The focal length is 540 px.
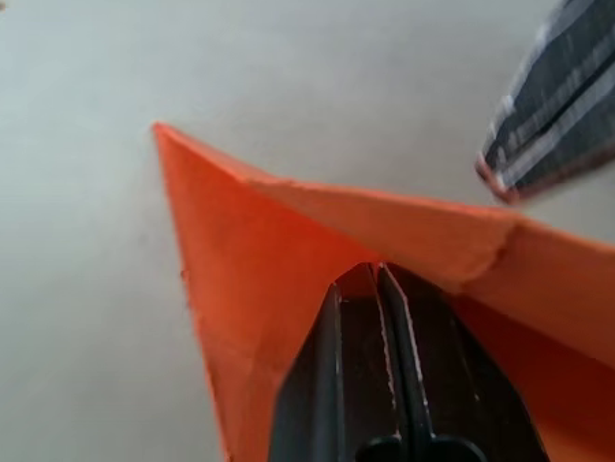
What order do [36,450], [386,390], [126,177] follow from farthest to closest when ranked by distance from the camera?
[126,177]
[36,450]
[386,390]

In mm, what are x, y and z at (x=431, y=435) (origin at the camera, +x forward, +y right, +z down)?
(56, 13, 22)

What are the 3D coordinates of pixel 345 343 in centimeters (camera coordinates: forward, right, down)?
(6.6, 0.5, 1.4)

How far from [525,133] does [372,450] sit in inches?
1.92

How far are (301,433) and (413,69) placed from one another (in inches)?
3.88

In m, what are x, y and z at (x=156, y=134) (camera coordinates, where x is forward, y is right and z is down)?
(0.122, -0.033, -0.021)

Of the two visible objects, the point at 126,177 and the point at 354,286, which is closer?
the point at 354,286

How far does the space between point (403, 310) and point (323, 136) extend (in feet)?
0.193

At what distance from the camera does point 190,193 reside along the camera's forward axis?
0.366 ft

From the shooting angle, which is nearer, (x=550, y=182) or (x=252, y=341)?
(x=550, y=182)

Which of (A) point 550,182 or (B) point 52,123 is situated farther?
(B) point 52,123

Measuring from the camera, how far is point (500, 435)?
5.8cm

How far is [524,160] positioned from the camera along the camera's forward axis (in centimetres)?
7.5

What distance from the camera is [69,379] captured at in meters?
0.095

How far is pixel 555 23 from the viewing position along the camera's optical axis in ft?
0.255

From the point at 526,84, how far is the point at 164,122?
0.260 ft

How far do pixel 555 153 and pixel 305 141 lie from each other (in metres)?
0.058

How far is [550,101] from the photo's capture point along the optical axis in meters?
0.075

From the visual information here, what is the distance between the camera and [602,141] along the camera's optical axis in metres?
0.071

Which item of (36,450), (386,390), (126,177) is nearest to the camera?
(386,390)

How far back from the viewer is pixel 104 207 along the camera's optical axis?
114 millimetres

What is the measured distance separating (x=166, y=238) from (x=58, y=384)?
1.28 inches

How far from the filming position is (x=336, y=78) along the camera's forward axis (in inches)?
5.16
